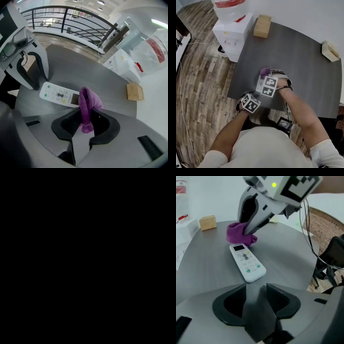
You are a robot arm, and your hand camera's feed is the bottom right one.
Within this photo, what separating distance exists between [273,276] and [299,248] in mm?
249

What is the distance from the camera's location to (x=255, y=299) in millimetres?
92

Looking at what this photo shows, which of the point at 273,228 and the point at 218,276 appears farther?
the point at 273,228

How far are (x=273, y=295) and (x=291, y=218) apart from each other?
1.588 meters

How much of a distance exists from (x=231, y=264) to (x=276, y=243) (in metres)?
0.211

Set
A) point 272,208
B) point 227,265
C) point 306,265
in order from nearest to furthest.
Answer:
1. point 272,208
2. point 227,265
3. point 306,265

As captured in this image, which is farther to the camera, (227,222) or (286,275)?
(227,222)

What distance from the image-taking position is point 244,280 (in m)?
0.114

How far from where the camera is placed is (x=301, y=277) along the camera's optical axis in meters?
0.143

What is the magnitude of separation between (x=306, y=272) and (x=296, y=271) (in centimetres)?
4.2

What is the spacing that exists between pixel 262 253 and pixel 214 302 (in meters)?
0.170

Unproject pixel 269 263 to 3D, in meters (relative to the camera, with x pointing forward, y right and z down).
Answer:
(0.160, 0.026, 0.010)

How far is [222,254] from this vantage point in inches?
5.98

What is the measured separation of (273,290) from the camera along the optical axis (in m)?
0.078

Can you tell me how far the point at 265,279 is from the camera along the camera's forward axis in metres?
0.124

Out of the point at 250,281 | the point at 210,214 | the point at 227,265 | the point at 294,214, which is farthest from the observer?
the point at 294,214

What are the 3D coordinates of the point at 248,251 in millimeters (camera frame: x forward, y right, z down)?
(149, -30, -24)

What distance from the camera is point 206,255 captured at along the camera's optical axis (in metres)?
0.136

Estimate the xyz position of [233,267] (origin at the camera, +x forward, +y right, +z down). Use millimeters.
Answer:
(130, -64, 19)

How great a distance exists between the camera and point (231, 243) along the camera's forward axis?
0.196 meters

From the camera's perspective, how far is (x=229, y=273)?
11.6cm

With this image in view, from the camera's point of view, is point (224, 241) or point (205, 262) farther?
point (224, 241)

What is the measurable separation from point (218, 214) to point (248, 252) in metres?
0.634
